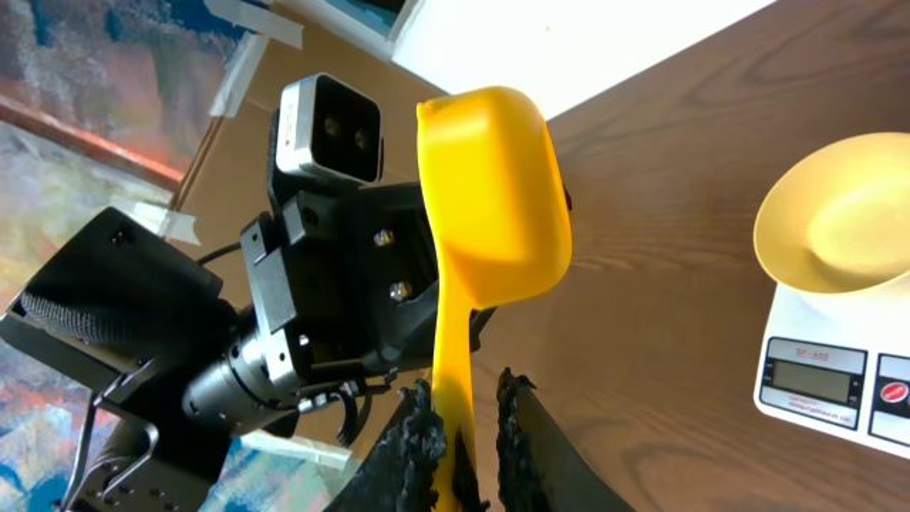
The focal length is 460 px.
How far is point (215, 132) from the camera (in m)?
0.87
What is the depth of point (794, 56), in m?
0.49
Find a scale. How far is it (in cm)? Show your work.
Pixel: (832, 381)
Edge pixels: (828, 433), (855, 315)
Size in the image = √((855 - 828)² + (433 - 315)²) = 121 px
Actual size ≈ 8.5 cm
Distance from the camera = focal length · actual size / size in the image = 460 · 8.5 / 121 = 32.3 cm
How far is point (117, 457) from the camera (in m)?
0.21
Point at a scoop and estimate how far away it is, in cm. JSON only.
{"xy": [491, 182], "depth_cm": 10.3}
